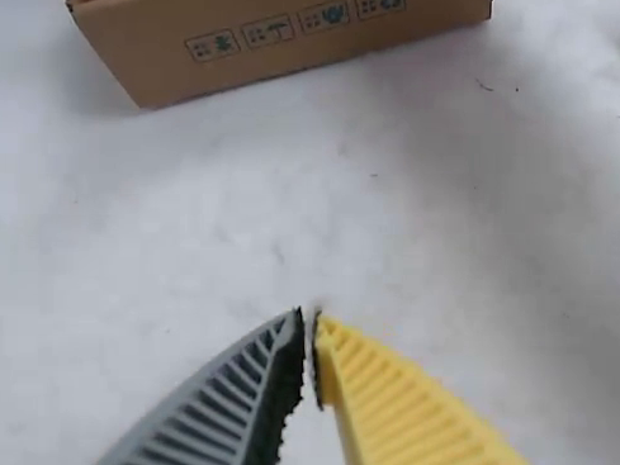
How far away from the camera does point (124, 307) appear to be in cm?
23.8

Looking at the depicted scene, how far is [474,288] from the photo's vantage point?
0.659ft

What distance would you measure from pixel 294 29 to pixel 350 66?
3.2 cm

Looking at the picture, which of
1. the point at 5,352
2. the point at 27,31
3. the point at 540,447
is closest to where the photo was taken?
the point at 540,447

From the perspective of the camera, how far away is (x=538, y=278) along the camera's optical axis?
19.7 centimetres

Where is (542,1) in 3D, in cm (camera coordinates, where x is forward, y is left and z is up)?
(25.0, -10.4, 10.4)

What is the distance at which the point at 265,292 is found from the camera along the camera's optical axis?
0.222 metres

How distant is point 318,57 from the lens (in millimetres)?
281

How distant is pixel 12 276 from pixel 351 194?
0.510 feet

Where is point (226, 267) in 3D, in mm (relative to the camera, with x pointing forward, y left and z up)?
(233, 34, -14)

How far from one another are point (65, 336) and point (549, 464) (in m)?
0.186

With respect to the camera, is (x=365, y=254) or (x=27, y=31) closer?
(x=365, y=254)

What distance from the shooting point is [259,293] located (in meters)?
0.223

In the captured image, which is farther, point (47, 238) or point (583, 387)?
point (47, 238)

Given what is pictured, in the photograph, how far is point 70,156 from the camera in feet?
0.952

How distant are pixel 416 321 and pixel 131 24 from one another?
0.587 ft

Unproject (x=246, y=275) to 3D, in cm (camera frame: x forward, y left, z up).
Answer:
(22.8, 2.5, -1.7)

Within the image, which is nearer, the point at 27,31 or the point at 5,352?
the point at 5,352

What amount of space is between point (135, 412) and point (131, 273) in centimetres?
5.7

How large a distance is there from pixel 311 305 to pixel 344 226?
0.034 m

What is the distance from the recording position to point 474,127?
0.229 metres

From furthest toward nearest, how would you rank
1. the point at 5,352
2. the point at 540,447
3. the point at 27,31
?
the point at 27,31
the point at 5,352
the point at 540,447

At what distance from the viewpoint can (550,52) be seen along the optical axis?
0.236 m
